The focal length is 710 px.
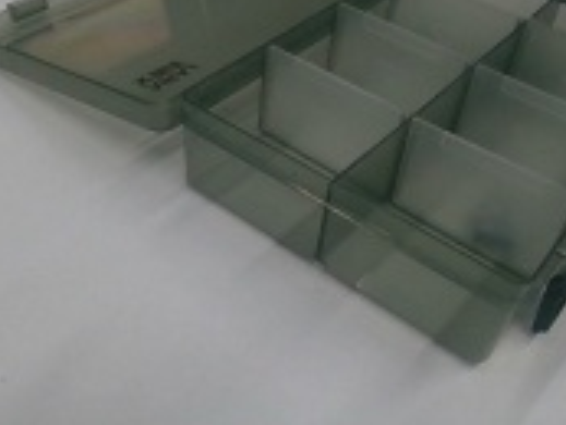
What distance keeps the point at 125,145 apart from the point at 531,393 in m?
0.178

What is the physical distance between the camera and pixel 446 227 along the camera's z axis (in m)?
0.259

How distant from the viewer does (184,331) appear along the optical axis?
0.227m

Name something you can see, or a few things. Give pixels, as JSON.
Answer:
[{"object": "box", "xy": [443, 129]}]

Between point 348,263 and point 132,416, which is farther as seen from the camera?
point 348,263

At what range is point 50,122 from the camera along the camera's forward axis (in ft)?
0.973

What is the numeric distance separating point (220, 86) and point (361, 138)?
56 mm

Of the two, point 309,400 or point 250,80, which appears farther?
point 250,80

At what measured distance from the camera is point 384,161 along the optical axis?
24.8 cm

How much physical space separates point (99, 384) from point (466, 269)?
0.370 feet

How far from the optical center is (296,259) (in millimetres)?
254

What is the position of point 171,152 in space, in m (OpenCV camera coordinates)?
(-0.046, -0.025, 0.290)

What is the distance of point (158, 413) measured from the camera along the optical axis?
0.205m

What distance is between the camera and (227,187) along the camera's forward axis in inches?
10.28

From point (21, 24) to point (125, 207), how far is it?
136 millimetres

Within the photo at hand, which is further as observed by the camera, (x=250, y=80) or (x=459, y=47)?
(x=459, y=47)

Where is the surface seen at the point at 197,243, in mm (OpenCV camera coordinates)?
(-31, 11, 256)

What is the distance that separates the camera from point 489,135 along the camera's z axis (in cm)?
29.1
